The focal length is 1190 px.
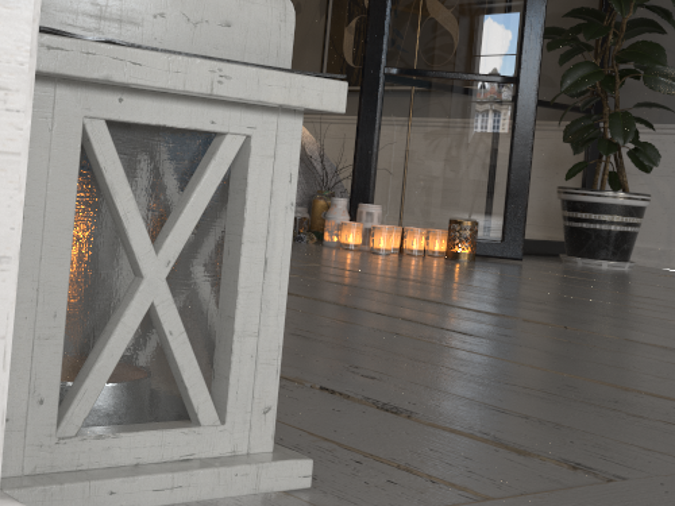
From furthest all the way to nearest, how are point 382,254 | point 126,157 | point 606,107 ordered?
point 606,107 > point 382,254 > point 126,157

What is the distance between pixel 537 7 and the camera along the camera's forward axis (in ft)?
14.1

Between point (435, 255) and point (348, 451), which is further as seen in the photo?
point (435, 255)

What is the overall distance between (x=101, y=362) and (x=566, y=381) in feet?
3.14

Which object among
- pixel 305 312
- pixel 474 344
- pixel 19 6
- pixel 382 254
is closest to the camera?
pixel 19 6

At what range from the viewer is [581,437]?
1.26 metres

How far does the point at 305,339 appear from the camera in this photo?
1821 millimetres

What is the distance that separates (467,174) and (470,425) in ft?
10.3

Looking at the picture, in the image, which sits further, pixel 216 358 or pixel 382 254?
pixel 382 254

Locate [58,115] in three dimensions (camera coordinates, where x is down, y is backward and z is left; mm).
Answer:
(-93, -793, 188)

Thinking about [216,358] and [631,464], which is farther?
[631,464]

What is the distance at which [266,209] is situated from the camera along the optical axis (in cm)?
92

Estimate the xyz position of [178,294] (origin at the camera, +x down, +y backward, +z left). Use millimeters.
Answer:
(32, -903, 120)

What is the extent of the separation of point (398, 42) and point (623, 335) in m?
2.31

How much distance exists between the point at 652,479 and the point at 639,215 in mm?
3630

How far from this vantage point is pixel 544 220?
16.7 ft

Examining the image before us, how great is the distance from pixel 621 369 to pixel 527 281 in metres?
1.67

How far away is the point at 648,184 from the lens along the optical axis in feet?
16.7

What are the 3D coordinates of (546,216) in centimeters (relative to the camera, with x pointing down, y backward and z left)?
(-16, -510, -88)

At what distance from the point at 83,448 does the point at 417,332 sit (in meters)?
1.24

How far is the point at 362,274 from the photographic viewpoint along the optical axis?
3179 millimetres

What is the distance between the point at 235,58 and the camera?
0.89 metres

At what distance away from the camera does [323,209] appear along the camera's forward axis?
178 inches
